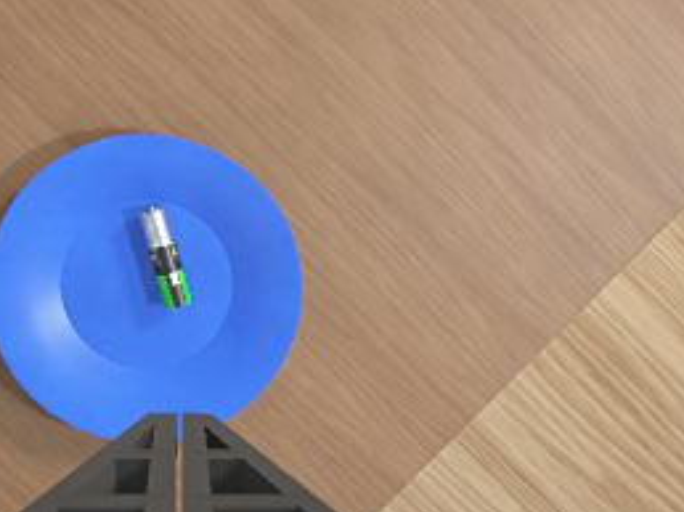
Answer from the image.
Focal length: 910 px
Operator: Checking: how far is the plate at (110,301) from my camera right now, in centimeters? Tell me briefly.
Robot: About 45.8 centimetres from the camera.
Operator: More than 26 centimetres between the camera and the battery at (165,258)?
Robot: yes
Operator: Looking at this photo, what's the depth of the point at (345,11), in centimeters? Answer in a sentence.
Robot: I'd estimate 45.3 centimetres.
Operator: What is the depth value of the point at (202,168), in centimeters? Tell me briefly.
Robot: Around 44.1 centimetres.
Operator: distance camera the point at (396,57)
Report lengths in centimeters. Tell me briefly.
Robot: About 46.2 centimetres from the camera.
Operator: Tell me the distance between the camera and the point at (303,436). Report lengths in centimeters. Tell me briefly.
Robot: 49.5 centimetres from the camera.
